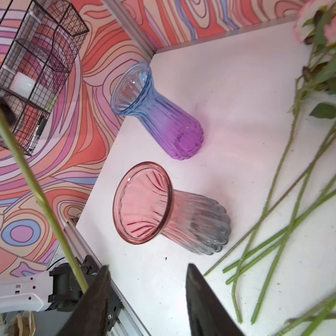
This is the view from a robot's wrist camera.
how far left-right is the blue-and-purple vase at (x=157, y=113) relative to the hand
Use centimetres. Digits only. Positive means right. +2.9
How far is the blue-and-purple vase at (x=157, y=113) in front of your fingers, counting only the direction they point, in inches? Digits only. 12.3
